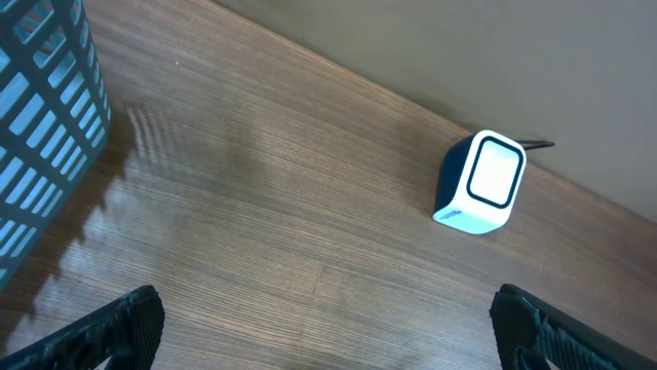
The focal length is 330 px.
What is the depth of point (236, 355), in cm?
34.7
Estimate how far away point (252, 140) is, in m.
0.419
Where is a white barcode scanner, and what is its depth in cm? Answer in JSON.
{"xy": [485, 162], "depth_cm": 42.8}
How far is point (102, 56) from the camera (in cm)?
38.8
